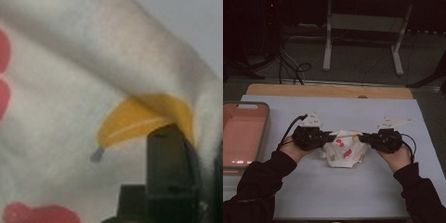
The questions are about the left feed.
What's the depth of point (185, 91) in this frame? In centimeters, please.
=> 9.7 cm.
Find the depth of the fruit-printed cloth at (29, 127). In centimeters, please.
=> 11.9 cm.
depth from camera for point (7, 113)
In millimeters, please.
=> 123 mm.
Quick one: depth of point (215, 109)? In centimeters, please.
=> 9.5 cm.
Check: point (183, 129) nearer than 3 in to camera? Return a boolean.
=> False
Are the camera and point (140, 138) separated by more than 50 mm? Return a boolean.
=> True
